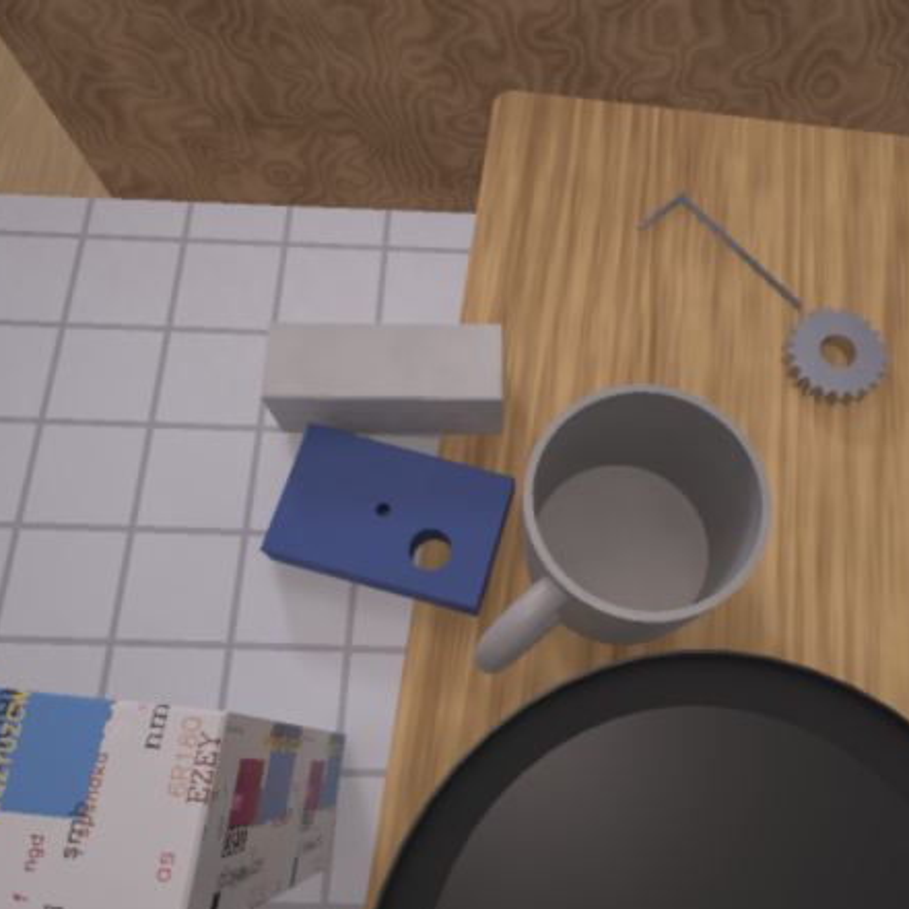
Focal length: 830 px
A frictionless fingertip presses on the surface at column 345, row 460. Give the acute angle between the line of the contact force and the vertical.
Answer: 0 degrees
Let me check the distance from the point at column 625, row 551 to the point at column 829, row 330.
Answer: 12 centimeters
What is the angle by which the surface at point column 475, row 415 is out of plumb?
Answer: 0 degrees
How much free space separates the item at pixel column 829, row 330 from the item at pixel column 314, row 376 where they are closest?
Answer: 11 centimeters
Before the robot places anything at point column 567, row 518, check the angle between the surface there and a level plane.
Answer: 0 degrees
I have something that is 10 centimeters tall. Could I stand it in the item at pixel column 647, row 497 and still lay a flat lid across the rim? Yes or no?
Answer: no
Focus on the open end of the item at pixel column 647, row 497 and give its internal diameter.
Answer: 7 centimeters
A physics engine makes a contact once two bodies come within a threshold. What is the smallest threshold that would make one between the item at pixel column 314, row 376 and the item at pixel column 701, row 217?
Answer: 8 centimeters
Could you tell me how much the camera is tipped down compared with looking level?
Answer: 69 degrees
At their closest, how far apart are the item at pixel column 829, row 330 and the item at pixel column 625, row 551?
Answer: 6 centimeters
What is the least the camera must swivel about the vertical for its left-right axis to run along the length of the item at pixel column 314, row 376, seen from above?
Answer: 2 degrees
